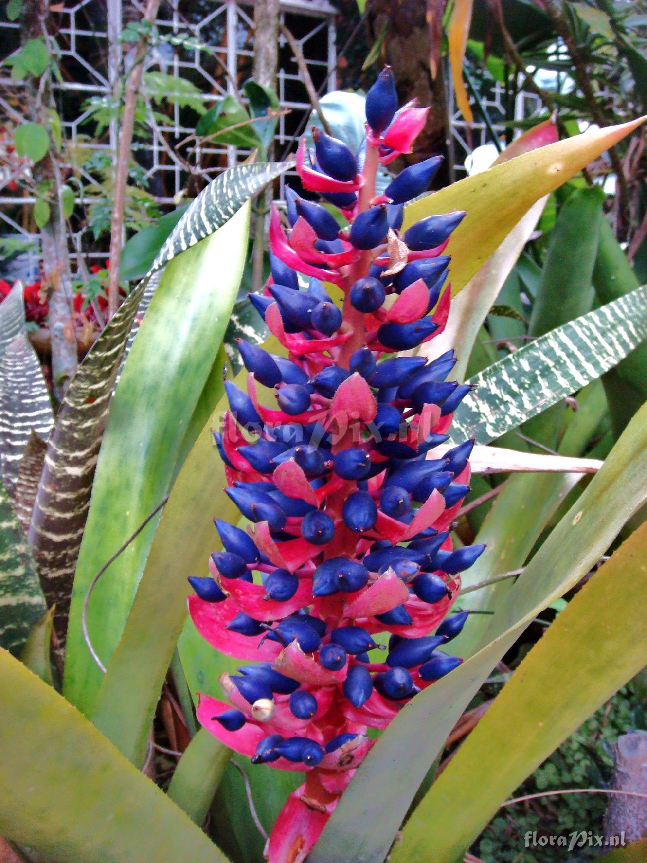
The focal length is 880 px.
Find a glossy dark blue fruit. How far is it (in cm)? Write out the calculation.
Pixel: (381, 101)
Opposite edges: (375, 133), (387, 65)
Size in the image = √((387 − 375)² + (133 − 65)²) = 69 px
Real size ≈ 2.3 cm
Distance from the camera = focal length × real size / size in the image = 880 × 2.3 / 69 = 29.3 cm
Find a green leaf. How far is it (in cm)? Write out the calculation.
Pixel: (146, 446)
Opposite edges: (77, 705), (246, 204)
Size in the image = √((246 − 77)² + (705 − 204)²) = 529 px
Real size ≈ 25.5 cm
Distance from the camera = focal length × real size / size in the image = 880 × 25.5 / 529 = 42.4 cm
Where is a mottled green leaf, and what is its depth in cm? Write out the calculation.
Pixel: (100, 383)
Opposite edges: (38, 566), (238, 165)
Size in the image = √((238 − 38)² + (566 − 165)²) = 448 px
Real size ≈ 21.5 cm
Distance from the camera = focal length × real size / size in the image = 880 × 21.5 / 448 = 42.2 cm
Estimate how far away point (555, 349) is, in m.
0.454
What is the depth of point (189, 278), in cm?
45.0
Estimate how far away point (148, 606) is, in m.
0.346
